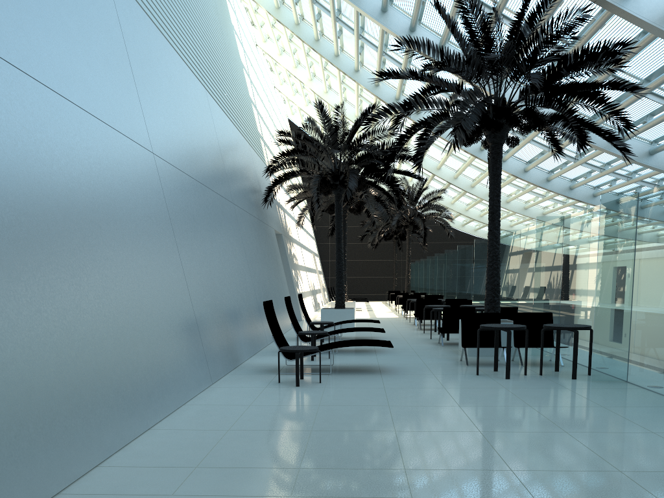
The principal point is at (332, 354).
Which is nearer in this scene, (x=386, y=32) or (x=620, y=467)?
(x=620, y=467)

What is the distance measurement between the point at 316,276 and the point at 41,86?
29.2 metres

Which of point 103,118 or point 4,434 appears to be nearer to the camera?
point 4,434

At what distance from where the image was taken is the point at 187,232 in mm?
8513

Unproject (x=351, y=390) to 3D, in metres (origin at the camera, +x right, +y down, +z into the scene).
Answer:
(0.27, 0.48, 7.63)

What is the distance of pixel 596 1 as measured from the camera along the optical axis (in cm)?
1024

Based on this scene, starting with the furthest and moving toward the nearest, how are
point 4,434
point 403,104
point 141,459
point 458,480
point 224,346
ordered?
1. point 403,104
2. point 224,346
3. point 141,459
4. point 458,480
5. point 4,434

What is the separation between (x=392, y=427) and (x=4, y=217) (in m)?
3.77

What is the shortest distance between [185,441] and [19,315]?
1.86m

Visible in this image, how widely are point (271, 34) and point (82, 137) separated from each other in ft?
76.7

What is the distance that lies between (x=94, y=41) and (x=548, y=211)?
977 inches

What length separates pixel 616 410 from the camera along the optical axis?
20.8 ft

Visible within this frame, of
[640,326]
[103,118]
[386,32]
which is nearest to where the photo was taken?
[103,118]

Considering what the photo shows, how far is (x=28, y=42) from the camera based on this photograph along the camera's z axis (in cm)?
493

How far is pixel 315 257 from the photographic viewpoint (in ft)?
120

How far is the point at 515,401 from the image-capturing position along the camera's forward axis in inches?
271

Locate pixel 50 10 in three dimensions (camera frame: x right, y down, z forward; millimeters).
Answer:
(-2743, -3351, 5505)

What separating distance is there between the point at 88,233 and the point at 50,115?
105 centimetres

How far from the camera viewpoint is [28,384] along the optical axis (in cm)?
386

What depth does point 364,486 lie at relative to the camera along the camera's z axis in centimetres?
405

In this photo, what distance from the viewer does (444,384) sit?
8.03 meters

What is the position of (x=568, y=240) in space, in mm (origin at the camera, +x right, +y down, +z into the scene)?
(4335, -2090, 10368)

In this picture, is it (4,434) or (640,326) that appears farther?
(640,326)
